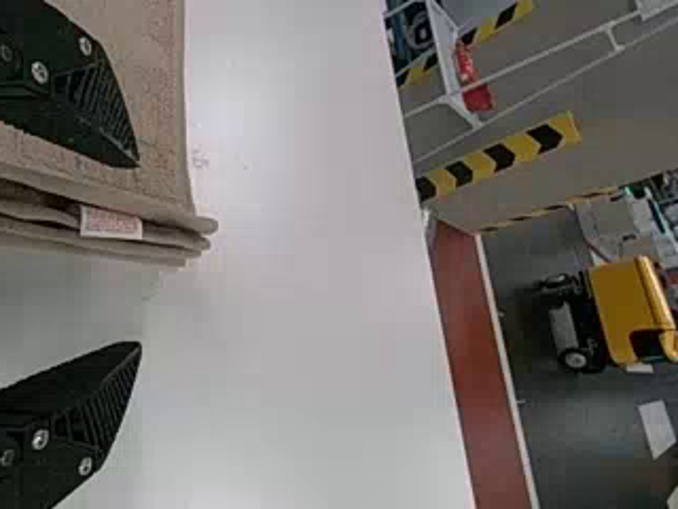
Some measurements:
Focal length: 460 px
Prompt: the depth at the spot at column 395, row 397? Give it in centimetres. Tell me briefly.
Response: About 38.1 centimetres from the camera.

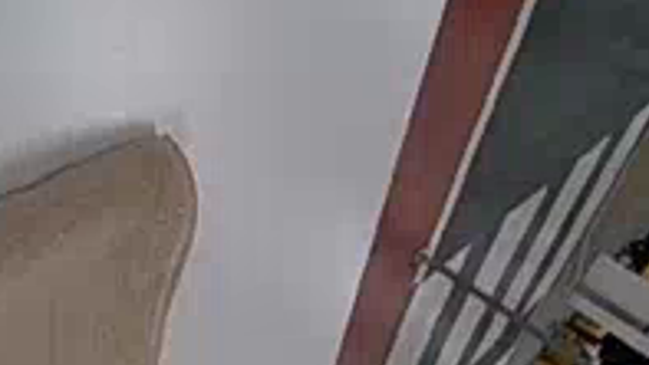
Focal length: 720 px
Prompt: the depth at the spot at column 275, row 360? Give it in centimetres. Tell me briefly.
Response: About 61.9 centimetres from the camera.

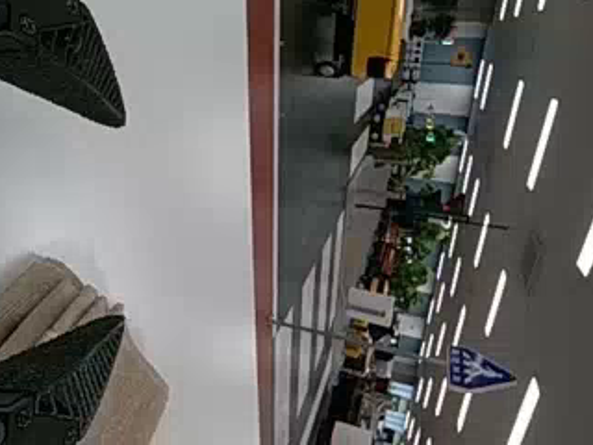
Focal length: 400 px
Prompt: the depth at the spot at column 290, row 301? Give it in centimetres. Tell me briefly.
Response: About 436.3 centimetres from the camera.

